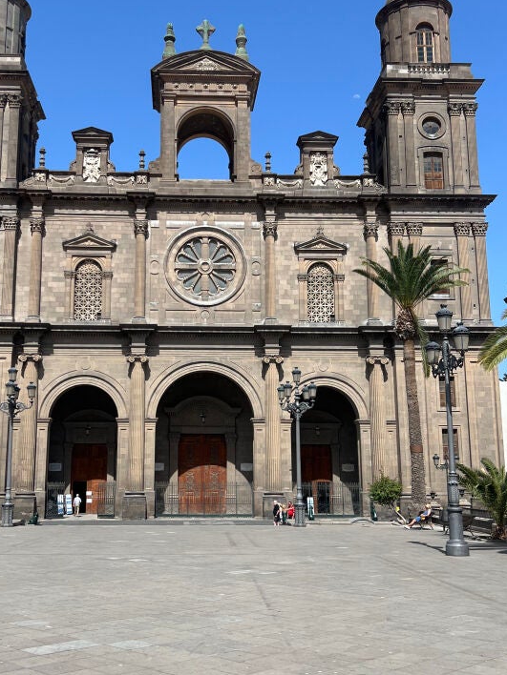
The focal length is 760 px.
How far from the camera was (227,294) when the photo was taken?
3723 centimetres

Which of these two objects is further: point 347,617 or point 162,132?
point 162,132

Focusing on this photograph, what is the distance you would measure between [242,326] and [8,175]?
1353cm

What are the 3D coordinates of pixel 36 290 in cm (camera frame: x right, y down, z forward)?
(-1040, -227, 3570)

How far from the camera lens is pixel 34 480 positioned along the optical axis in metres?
33.7

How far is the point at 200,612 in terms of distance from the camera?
35.8ft

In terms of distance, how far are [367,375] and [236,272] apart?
8122mm

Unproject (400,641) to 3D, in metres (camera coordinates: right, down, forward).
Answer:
(1.75, 3.64, 9.22)

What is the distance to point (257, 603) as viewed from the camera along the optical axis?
38.7ft

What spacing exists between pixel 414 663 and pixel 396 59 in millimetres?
37487

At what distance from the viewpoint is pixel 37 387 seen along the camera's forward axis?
114ft

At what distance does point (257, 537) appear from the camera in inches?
997

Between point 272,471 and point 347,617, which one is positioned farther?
point 272,471

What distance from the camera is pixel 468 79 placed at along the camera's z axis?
3907 centimetres

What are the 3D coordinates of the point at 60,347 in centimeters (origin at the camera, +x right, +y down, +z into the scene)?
(-918, 47, 3549)

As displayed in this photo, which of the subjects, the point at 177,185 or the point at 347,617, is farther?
the point at 177,185

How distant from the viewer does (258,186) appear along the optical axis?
3822 centimetres

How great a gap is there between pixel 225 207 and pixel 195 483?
13940 mm

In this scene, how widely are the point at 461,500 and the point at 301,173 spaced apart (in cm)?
1763

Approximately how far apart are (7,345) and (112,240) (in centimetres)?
728

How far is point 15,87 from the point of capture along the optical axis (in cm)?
3690
